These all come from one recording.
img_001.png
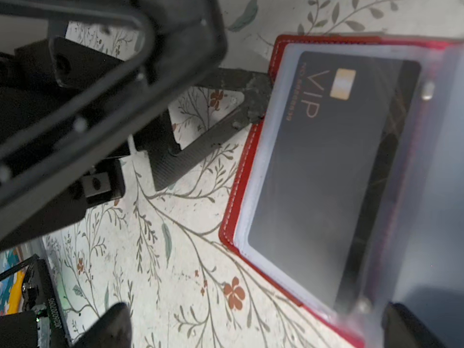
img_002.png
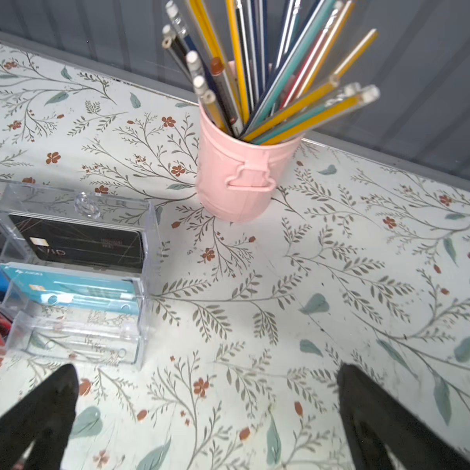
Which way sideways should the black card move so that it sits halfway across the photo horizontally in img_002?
right

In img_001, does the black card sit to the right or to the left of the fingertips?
right

